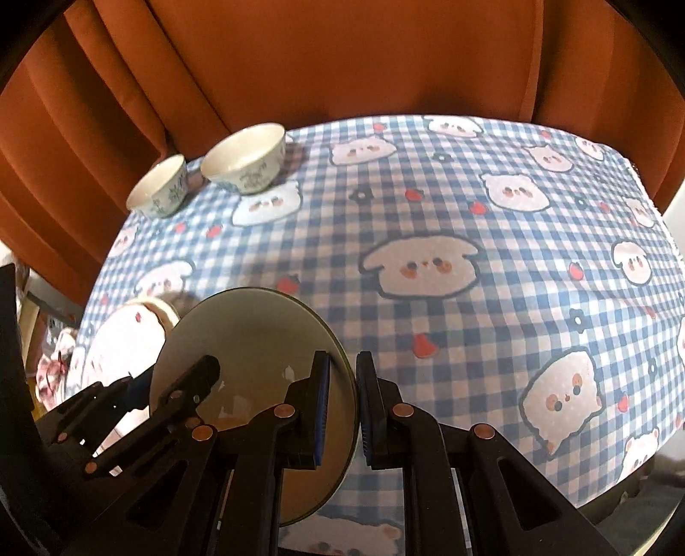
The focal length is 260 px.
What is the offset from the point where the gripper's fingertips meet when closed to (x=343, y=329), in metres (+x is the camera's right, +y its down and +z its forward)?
(0.002, -0.005, 0.098)

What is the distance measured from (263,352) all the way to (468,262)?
0.205m

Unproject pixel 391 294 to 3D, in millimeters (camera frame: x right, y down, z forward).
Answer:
(46, 1, 236)

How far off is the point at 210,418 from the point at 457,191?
33.8cm

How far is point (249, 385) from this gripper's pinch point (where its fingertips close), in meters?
0.057

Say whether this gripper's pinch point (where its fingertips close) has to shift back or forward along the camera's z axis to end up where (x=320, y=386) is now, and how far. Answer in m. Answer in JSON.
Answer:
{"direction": "back", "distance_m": 0.040}

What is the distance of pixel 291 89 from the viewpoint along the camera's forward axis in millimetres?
347

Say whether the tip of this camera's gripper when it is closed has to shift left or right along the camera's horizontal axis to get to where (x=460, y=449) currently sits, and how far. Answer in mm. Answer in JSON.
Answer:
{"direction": "right", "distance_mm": 35}

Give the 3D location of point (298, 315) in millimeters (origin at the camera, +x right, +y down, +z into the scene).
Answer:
(-20, 10, 122)

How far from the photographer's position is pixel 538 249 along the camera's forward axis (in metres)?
0.230

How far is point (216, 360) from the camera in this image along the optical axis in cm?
14.0

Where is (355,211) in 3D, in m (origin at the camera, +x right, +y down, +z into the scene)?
(0.017, -0.094, 0.292)

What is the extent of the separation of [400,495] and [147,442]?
17.6 centimetres

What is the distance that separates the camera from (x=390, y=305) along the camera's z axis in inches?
9.08

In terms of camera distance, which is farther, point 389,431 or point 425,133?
point 425,133

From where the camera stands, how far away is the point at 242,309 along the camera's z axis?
133mm

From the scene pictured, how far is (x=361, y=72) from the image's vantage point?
1.057 ft

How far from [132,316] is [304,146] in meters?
0.359

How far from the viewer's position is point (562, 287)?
0.204m

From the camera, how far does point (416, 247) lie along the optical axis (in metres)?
0.256

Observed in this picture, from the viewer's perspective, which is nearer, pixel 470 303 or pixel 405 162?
pixel 470 303

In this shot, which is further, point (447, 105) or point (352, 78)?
point (447, 105)

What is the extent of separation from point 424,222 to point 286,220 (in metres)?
0.160

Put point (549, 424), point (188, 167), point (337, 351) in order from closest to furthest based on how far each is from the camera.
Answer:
point (337, 351), point (549, 424), point (188, 167)

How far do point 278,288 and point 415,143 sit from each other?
0.302 meters

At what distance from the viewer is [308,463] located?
62 mm

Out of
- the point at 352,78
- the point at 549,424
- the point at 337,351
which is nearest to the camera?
the point at 337,351
